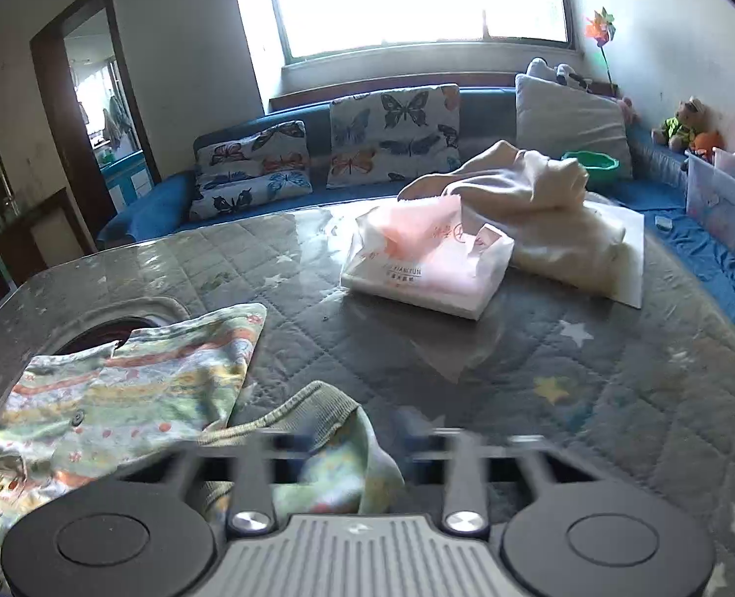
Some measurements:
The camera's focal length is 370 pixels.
Estimate how far the shirt at [127, 394] lies from the spot at [328, 409] in the physical scene. In m, please. Reply in plain English.
Estimated: 0.19m.

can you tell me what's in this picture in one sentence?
a gripper reaches over a table with a grey quilted cover, where patterned clothing, a beige cloth and a pale printed bag are lying, with cushions with butterflies on them on a seat behind.

Which is closer to where the photo was taken from, the spot at [328, 409] or the shirt at [127, 394]? Reply in plain English.
The spot at [328, 409] is closer to the camera.

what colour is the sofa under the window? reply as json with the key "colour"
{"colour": "blue"}

